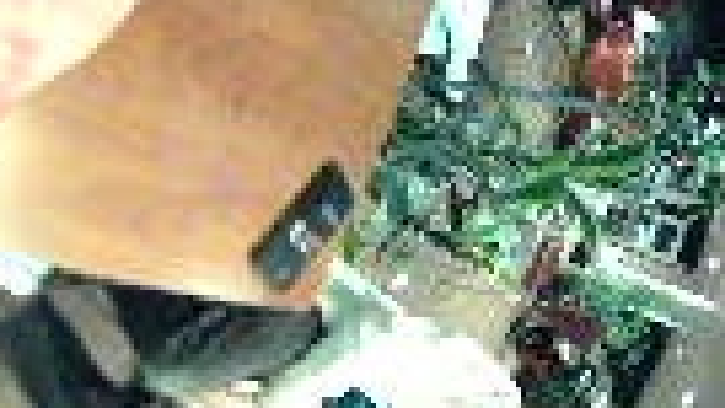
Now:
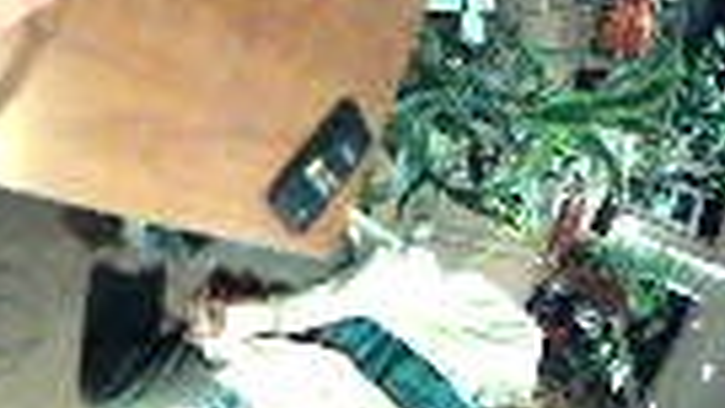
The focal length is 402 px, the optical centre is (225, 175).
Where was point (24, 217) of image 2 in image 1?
hidden
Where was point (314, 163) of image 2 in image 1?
[297, 226]
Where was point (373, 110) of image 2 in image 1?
[357, 173]
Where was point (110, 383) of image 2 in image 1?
out of view
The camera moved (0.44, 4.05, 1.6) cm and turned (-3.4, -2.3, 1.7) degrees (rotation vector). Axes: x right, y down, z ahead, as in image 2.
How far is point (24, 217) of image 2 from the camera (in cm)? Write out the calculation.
Same point in image 1: hidden, so can't triangulate
Depth by eye ≈ 99.5 cm
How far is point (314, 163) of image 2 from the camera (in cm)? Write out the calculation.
Same point in image 1: (297, 226)
Lens distortion: small
Without the rotation = (297, 226) rotated by (3.4, 2.3, -1.7) degrees = (314, 200)
Shift in y = 200 - 163 = 37 px
Pixels from centre = 200 - 175 = 25 px
Depth = (focal length · move down - pixels from centre · move ahead) / shift = (402 · 4.05 - 25 · 1.6) / 37 = (1628.1 - 40) / 37 = 1588.1 / 37 = 42.9 cm
